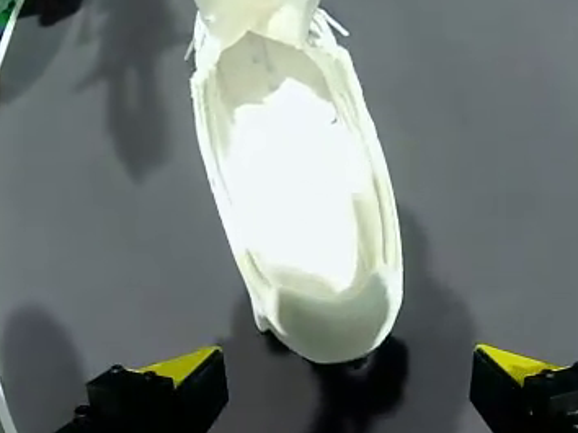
### Is it the case that the surface at (386, 89) is closer to the camera than the surface at (371, 357)? Write 1 for yes and 0 for no.
0

### How do the surface at (461, 345) and the surface at (108, 270) compare, which is closer to the camera? Answer in a sentence.
The surface at (461, 345) is in front.

### distance camera the surface at (160, 360)
Tell me briefly.
225mm, roughly.

### What's the camera depth reading for the surface at (146, 5)? Answer in a sentence.
I'd estimate 307mm.

### How far back from the lens is the surface at (111, 126)? Tell me briefly.
Approximately 272mm.

